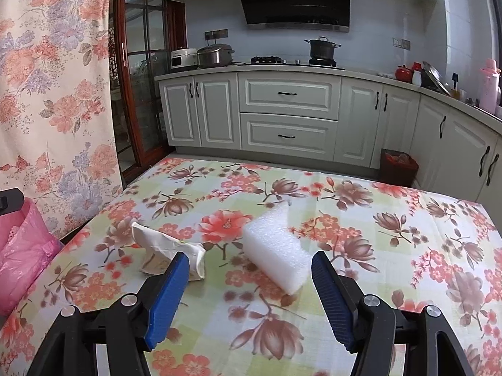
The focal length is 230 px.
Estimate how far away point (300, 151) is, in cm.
166.1
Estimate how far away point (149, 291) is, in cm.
7.9
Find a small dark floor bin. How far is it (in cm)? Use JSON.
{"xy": [395, 172], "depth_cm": 123.4}
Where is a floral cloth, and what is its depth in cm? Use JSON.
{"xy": [251, 357], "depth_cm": 17.1}
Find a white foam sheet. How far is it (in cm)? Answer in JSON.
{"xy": [269, 245], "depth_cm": 22.0}
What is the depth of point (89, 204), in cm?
60.6
